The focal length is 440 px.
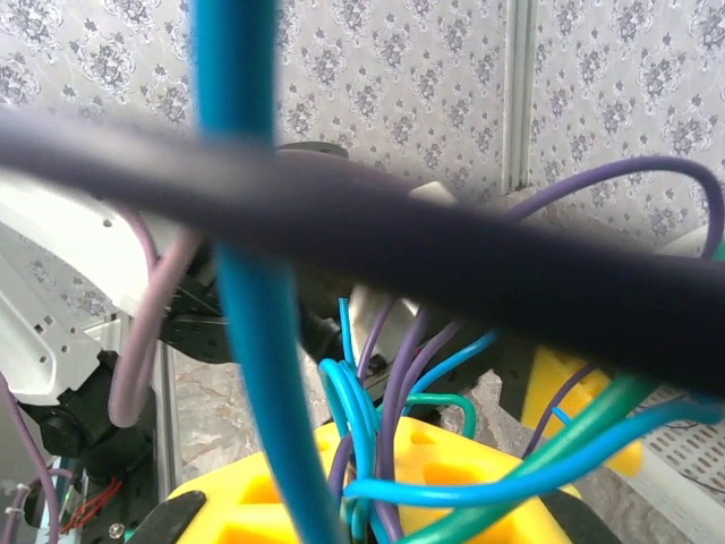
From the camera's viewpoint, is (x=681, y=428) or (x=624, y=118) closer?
(x=681, y=428)

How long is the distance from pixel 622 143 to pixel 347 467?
29.68 inches

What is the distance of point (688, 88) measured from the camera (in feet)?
1.82

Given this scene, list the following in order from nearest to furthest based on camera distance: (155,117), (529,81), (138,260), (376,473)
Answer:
(376,473) → (138,260) → (155,117) → (529,81)

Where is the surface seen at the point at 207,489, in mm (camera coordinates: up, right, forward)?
(-32, -23, 65)

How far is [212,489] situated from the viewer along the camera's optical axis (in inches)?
2.57

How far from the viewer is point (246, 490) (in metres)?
0.06

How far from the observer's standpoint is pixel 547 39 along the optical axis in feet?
2.40

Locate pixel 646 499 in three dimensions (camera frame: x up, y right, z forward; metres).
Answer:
(-0.197, 0.245, 0.380)

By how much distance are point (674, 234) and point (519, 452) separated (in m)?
0.43

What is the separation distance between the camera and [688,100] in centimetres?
56.0

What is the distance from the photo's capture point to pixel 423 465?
0.235 feet

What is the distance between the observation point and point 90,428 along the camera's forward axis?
0.41 m

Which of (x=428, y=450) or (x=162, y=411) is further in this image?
(x=162, y=411)

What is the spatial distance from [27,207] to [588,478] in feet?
1.60

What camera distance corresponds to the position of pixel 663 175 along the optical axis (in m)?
0.62

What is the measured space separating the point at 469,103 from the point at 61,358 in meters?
0.73

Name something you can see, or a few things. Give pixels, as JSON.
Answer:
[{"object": "cables", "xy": [391, 453]}]
